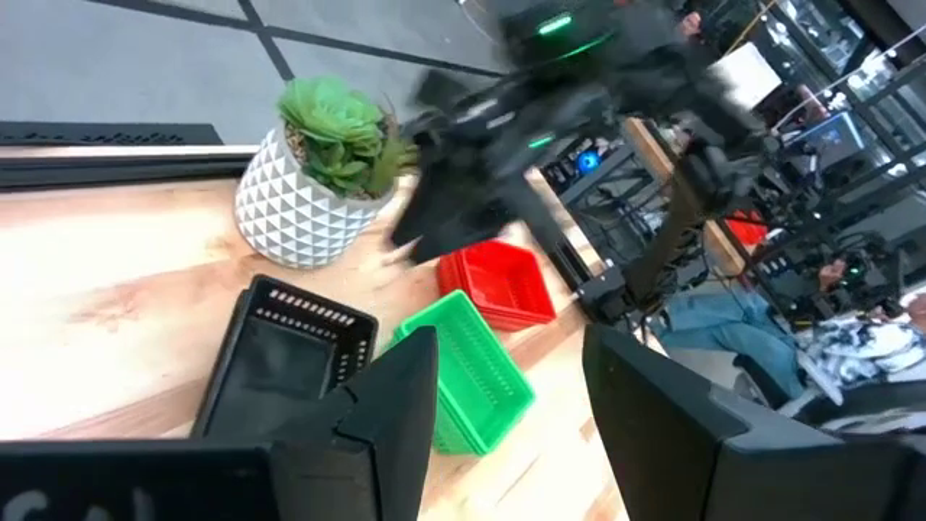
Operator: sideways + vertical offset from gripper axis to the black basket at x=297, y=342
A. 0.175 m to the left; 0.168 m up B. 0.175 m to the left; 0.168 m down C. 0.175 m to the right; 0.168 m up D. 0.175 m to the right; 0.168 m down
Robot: B
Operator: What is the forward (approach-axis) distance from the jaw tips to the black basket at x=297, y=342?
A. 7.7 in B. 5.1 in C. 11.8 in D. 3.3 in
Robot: C
